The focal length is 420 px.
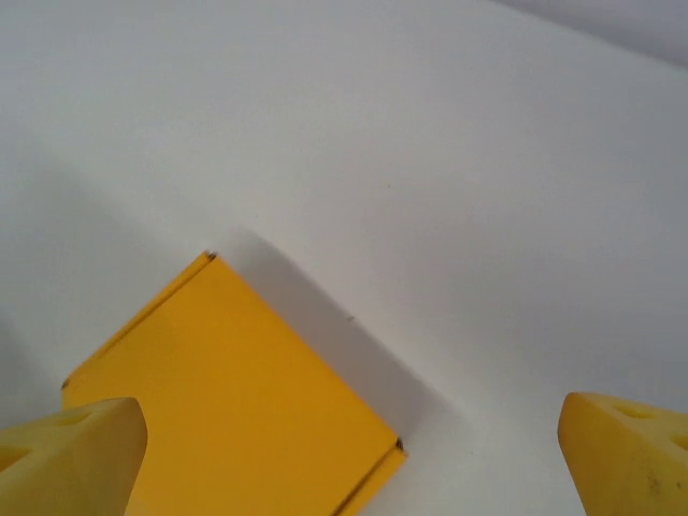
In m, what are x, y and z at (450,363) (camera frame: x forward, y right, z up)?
(0.241, 0.060, -0.061)

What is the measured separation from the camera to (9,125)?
0.348 m

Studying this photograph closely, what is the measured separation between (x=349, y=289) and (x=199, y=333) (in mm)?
93

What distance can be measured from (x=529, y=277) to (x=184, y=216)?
23.4 centimetres

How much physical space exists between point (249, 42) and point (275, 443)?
32.8cm

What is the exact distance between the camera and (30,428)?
7.7 cm

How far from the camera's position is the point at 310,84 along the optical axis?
34.0 centimetres

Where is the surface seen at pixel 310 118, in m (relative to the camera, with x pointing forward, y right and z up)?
(0.325, -0.028, 0.107)

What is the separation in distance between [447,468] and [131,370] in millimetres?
172

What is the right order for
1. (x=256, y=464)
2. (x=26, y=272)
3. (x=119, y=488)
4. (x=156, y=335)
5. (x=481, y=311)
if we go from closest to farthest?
(x=119, y=488) → (x=256, y=464) → (x=156, y=335) → (x=481, y=311) → (x=26, y=272)

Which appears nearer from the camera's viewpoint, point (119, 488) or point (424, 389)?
point (119, 488)

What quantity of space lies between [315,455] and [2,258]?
0.266 metres

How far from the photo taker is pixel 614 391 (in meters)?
0.227

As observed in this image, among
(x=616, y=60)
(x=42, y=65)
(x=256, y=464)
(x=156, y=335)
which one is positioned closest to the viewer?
(x=256, y=464)

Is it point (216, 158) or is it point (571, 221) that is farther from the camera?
point (216, 158)

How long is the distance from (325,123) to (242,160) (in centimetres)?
6.9

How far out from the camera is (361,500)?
20.0 centimetres

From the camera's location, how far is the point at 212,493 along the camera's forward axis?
0.192m

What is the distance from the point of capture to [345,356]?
0.247 metres

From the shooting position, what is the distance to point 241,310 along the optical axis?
22.6cm

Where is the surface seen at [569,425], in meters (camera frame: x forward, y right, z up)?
(0.091, 0.049, -0.037)

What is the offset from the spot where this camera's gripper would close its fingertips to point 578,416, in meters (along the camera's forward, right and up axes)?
(-0.006, 0.048, 0.002)

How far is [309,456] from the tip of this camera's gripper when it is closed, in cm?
11.8

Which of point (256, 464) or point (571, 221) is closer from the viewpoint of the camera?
point (256, 464)

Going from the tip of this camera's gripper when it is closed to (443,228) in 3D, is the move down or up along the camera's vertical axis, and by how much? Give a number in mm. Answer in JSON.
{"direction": "up", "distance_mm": 55}

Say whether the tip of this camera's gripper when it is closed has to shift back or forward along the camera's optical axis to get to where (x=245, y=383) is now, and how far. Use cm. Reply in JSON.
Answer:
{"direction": "forward", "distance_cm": 11.6}

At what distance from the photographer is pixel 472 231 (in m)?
0.274
